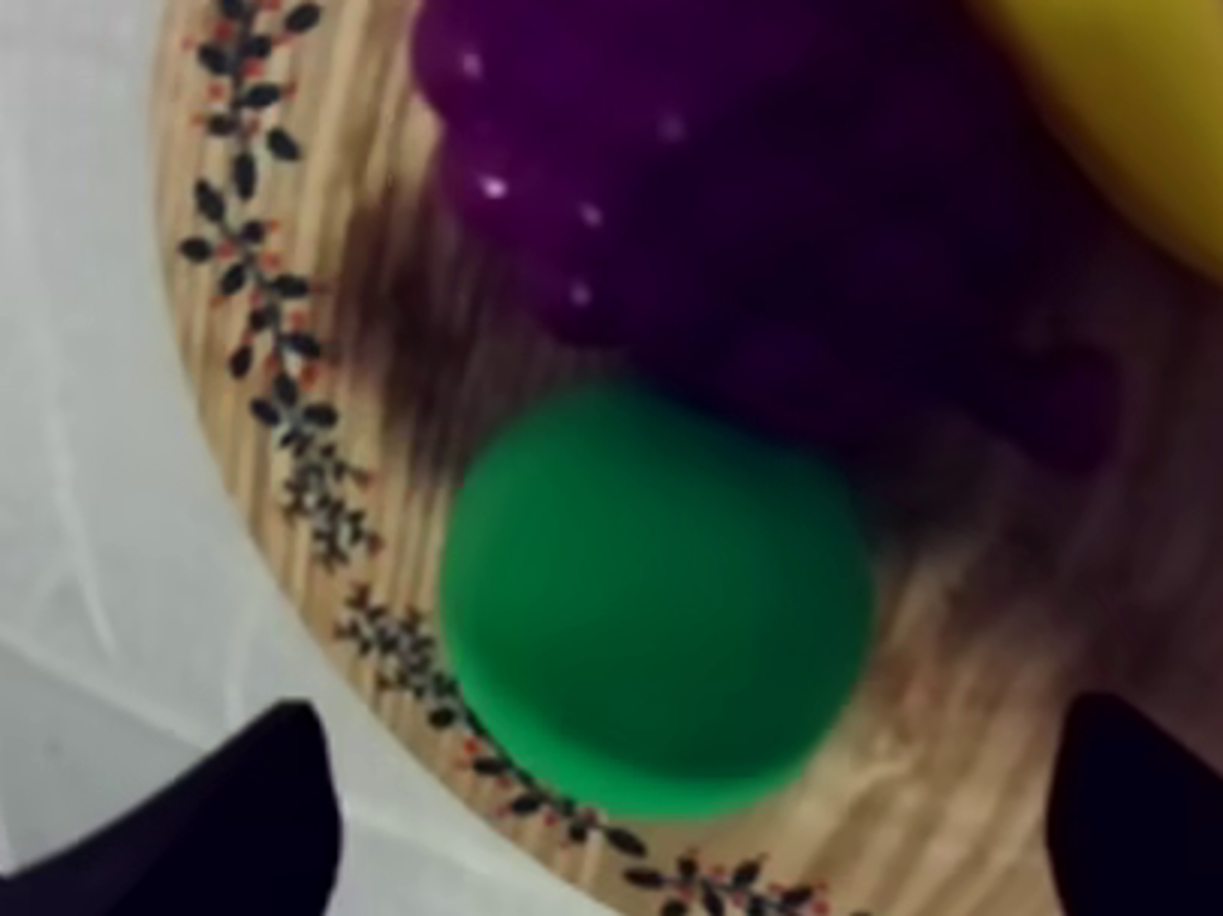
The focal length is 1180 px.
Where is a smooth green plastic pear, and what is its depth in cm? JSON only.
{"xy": [655, 601], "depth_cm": 15.1}
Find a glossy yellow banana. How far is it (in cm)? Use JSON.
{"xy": [1155, 94], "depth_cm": 12.2}
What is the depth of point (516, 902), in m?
0.263
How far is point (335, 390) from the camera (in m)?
0.205
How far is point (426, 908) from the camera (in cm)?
27.4
